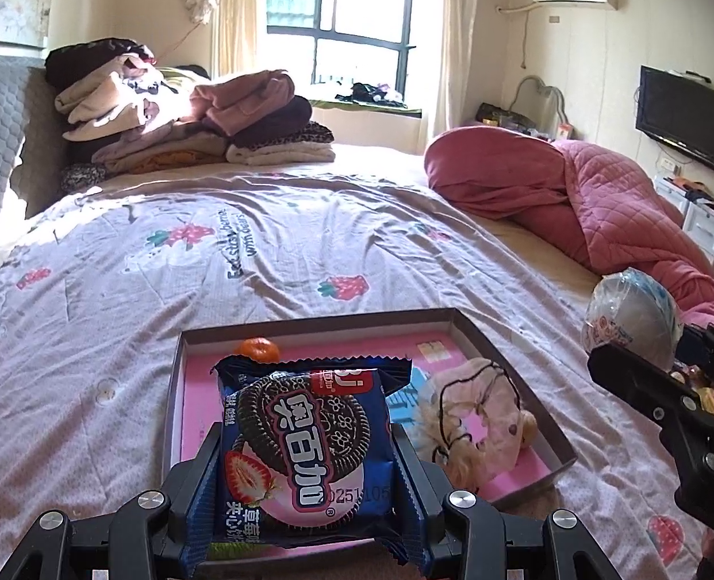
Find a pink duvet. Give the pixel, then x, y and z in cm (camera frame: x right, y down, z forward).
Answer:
(575, 197), at (54.4, -24.4, 73.9)

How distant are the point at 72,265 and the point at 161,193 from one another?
0.354 m

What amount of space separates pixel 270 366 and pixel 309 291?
1.128ft

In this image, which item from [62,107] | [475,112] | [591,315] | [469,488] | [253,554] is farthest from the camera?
[475,112]

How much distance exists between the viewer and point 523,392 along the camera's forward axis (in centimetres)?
29.7

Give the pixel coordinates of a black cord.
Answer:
(442,407)

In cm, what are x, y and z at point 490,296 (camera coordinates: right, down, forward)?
(19.5, 0.6, 49.5)

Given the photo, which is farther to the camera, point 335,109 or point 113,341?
point 335,109

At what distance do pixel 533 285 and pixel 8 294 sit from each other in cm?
82.5

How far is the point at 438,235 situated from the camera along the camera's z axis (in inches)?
26.38

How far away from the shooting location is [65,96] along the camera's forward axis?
805 mm

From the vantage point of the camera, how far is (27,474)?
155 millimetres

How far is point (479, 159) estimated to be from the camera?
842mm

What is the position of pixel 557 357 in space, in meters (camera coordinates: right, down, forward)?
(0.257, 0.075, 0.393)

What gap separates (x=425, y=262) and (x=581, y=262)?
45.8 centimetres

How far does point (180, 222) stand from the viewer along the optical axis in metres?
0.585

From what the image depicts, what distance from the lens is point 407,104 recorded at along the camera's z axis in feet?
10.308

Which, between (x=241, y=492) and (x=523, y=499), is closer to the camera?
(x=241, y=492)

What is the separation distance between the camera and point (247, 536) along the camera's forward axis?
7.5 cm

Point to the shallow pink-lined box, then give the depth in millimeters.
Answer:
(533, 470), 240 millimeters

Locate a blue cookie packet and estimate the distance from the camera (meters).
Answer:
(308,451), 0.091 meters
